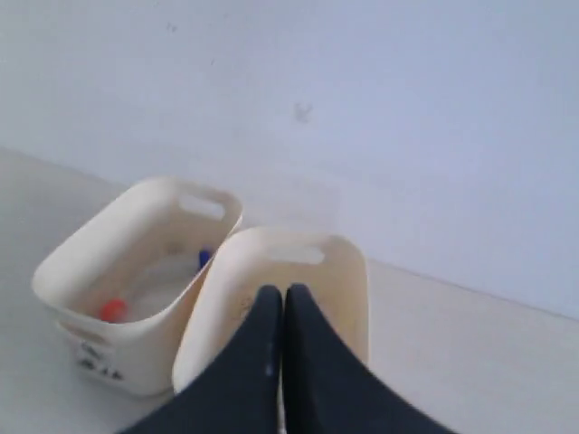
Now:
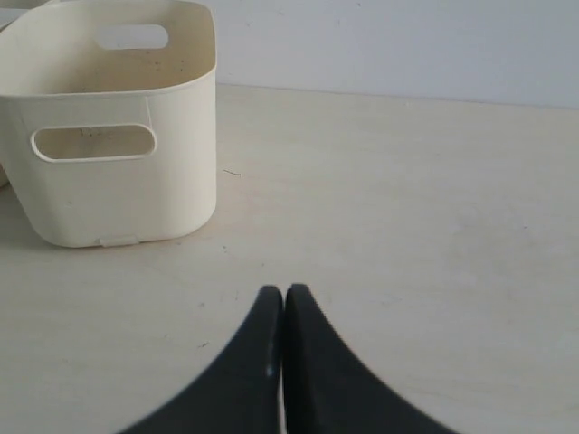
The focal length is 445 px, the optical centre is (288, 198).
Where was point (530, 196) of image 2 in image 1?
out of view
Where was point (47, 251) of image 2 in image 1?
out of view
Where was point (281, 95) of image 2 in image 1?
[417, 285]
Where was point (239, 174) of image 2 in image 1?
hidden
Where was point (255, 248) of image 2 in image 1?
out of view
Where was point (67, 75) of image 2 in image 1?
[241, 282]
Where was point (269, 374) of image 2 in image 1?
on the gripper
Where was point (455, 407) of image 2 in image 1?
out of view
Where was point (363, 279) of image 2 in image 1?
out of view
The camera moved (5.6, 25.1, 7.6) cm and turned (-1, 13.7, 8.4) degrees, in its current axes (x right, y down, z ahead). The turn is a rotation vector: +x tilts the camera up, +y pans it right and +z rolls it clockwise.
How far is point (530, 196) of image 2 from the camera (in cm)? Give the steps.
Match in image 1: out of view, so can't triangulate
Depth by eye ≈ 44.7 cm
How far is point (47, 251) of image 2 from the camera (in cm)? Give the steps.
Match in image 1: out of view, so can't triangulate
Depth by eye ≈ 37.5 cm
